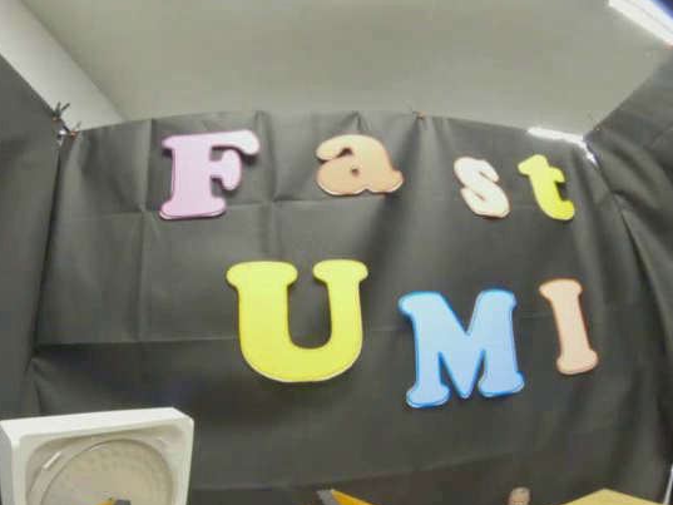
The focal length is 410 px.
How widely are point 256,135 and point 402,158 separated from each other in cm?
45.2

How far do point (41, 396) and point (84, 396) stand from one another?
5.11 inches

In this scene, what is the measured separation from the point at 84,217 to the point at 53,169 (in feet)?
0.923

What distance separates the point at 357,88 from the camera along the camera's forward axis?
103.21 inches

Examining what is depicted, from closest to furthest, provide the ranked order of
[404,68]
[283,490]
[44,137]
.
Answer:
[283,490]
[44,137]
[404,68]

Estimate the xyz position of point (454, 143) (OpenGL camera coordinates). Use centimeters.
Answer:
(41.9, 42.6, -129.2)

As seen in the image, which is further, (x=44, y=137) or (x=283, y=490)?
(x=44, y=137)

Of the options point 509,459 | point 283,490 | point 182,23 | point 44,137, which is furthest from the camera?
point 182,23

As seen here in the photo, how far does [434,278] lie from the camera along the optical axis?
1.037 m

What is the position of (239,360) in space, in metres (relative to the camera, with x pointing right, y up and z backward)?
(-0.215, -0.278, -0.859)

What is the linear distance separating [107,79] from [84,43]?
40.4 cm

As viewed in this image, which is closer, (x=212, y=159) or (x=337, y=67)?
(x=212, y=159)

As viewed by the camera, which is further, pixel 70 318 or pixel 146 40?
pixel 146 40

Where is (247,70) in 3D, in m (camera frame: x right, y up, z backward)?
(-0.486, 1.425, -2.443)

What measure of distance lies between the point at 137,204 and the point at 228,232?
0.293 metres

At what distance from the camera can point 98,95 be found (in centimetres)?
236.6

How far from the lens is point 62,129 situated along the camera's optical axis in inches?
44.83

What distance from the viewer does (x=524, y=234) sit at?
1169 mm

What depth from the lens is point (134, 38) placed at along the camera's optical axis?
201.3 centimetres

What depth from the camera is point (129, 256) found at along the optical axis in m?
0.948

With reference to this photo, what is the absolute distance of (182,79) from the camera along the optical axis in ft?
7.993

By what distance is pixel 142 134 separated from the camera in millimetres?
1168

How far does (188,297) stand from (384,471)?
66.8cm
